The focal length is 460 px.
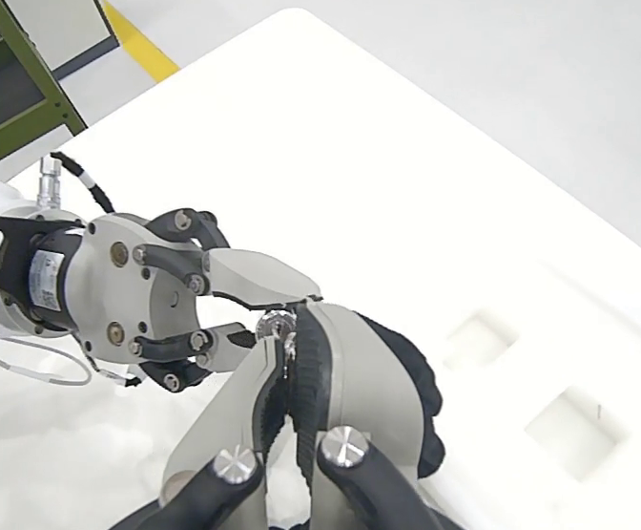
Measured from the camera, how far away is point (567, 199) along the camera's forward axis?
45.2 centimetres

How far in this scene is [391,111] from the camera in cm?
55.1

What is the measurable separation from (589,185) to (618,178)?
0.078 metres

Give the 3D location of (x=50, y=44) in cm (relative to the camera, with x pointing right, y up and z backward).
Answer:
(-106.9, 85.8, -187.4)

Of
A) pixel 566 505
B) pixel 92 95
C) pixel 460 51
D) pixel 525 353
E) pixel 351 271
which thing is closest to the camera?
pixel 566 505

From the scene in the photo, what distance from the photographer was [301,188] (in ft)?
1.657

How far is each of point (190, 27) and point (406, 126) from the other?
173.1 centimetres

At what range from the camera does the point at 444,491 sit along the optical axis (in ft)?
1.027

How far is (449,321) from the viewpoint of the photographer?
0.392 metres

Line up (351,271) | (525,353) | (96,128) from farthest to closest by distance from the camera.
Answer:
(96,128) → (351,271) → (525,353)

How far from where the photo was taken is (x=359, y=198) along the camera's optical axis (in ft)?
1.594

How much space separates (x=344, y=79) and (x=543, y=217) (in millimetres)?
293

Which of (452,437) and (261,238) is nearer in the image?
(452,437)

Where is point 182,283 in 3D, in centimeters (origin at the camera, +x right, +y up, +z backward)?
(-6.9, -1.0, -22.2)

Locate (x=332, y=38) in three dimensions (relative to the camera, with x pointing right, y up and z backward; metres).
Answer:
(0.011, 0.288, -0.640)

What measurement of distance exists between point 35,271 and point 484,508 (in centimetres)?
31.9

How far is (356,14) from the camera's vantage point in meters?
1.812

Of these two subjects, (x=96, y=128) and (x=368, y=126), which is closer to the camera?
(x=368, y=126)

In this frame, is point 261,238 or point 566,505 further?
point 261,238

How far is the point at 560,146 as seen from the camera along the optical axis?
128.8cm

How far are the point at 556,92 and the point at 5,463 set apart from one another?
1568 mm

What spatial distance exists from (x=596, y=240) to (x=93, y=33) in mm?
2124

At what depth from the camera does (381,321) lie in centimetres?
40.2
